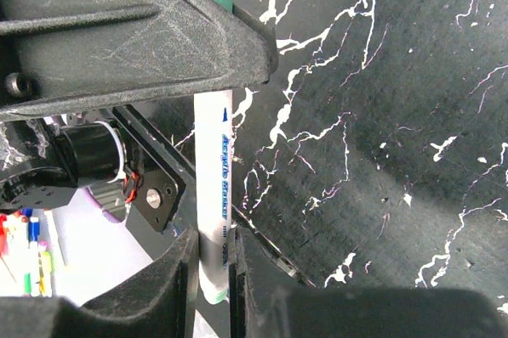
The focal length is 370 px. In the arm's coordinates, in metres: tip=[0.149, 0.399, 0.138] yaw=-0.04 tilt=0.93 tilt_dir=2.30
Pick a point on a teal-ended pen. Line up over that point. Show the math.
Teal-ended pen: at (213, 104)
Going straight down, the gripper lands at: (347, 182)
Error right in the image ≈ 0.013 m (as if seen from straight overhead; perspective puts the point's pixel left of the landing spot)
Error up in the image ≈ 0.052 m
Image right, in the arm's axes = (cos(yaw), sin(yaw)) = (cos(-0.04), sin(-0.04)) = (0.999, -0.040)
Image up, in the arm's axes = (-sin(yaw), cos(yaw)) = (0.040, 0.999)
Move = error right · image right + error up · image up = 0.013 · (0.999, -0.040) + 0.052 · (0.040, 0.999) = (0.015, 0.051) m
Goal = tip + move = (0.149, 0.399) + (0.015, 0.051) = (0.164, 0.450) m
Length of the move = √(0.015² + 0.051²) = 0.053 m
Lined up before the move (within 0.02 m)? 0.053 ≥ 0.02, so no
